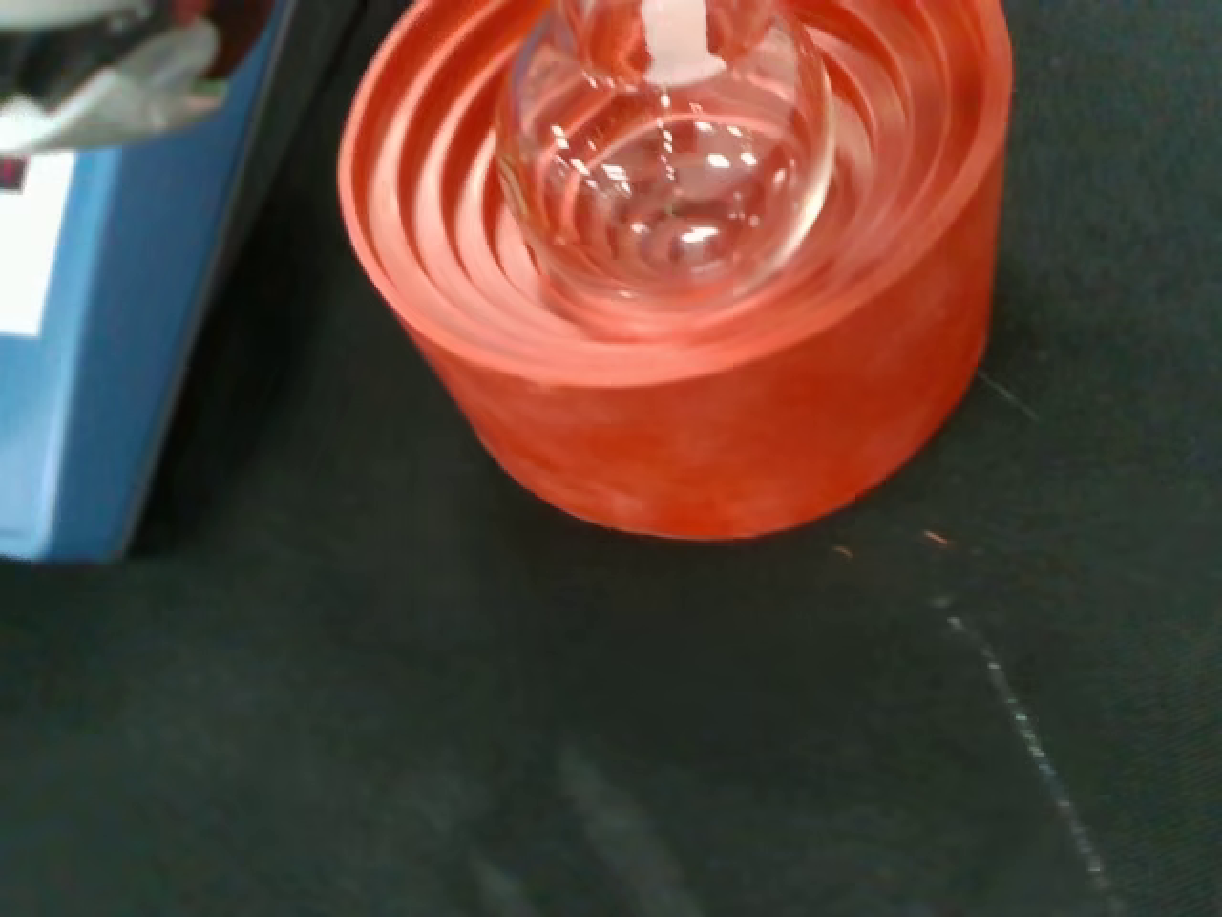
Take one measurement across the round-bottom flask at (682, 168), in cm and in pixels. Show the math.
Actual size: about 4.8 cm
Opposite edges: (499, 168), (833, 168)
Size in the image = 833 - 499 = 334 px
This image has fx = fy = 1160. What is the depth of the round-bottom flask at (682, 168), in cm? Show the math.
Distance = focal length * actual size / size in the image = 1160 * 4.8 / 334 = 16.7 cm
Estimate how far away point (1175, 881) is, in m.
0.147
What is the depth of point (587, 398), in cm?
14.7
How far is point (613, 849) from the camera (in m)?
0.164
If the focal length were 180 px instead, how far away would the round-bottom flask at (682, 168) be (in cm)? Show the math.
Distance = focal length * actual size / size in the image = 180 * 4.8 / 334 = 2.6 cm
